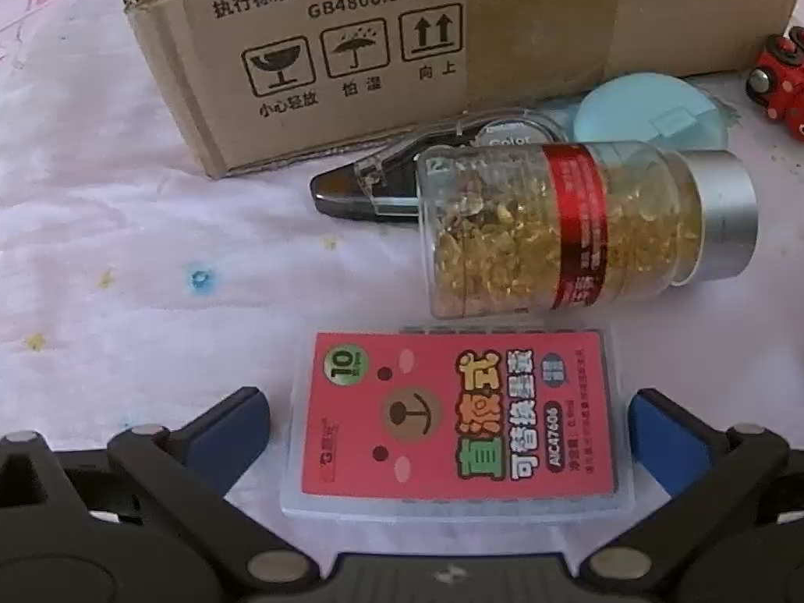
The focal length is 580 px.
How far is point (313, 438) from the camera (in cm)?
13.3
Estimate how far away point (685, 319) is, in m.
0.17
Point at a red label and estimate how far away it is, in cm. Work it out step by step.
Position in the image: (575, 175)
Endpoints: (573, 145), (582, 305)
Span in pixels = sqrt((582 - 573)^2 + (305 - 145)^2) = 160 px
Real span ≈ 4.0 cm
Distance from the camera = focal length * real span / span in pixels = 580 * 4.0 / 160 = 14.5 cm
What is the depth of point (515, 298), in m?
0.14
